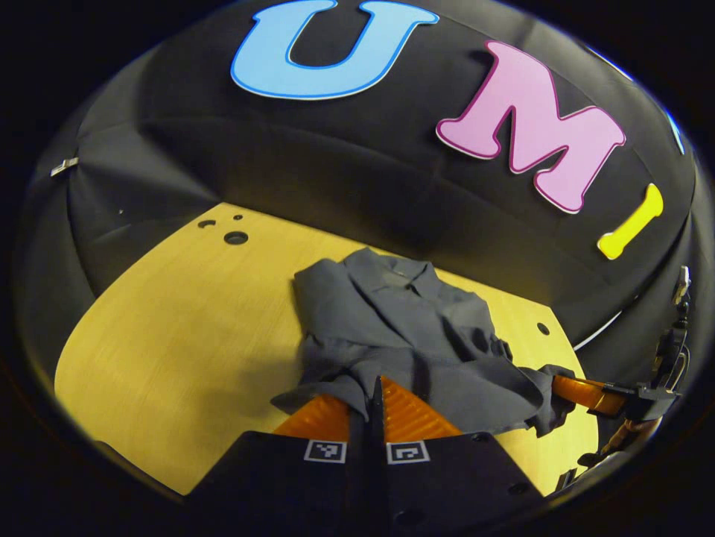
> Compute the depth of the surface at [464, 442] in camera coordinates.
6 cm.
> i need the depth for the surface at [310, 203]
49 cm.
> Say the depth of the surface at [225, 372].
25 cm.
